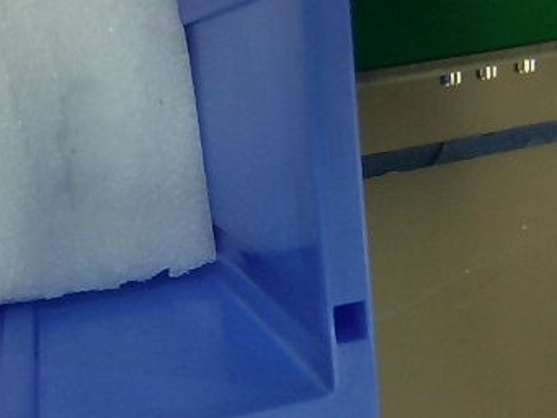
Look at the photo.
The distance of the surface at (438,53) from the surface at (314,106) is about 9.4 cm.
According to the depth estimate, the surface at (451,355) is 36.5 cm from the camera.
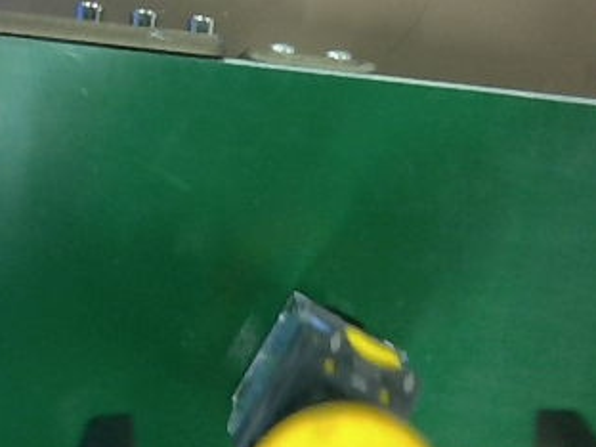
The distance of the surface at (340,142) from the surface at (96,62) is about 6.4 cm.
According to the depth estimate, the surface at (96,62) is 21.3 cm from the camera.
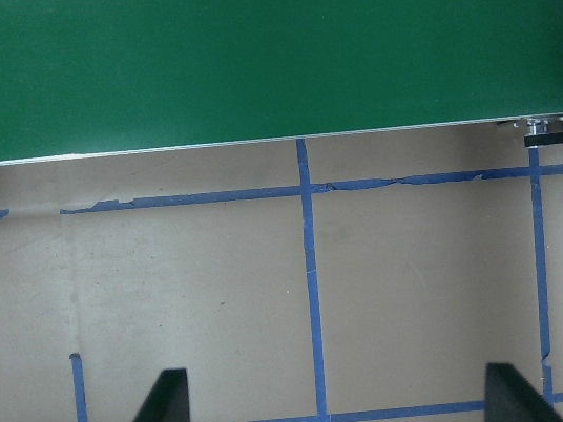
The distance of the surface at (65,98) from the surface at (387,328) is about 38.0 cm.
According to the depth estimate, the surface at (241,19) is 42.4 cm from the camera.
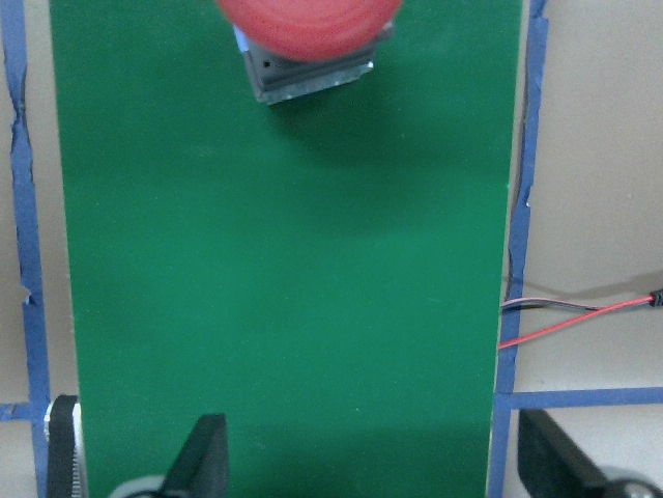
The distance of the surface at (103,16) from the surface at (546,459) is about 17.9 cm.
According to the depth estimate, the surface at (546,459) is 12.5 cm from the camera.
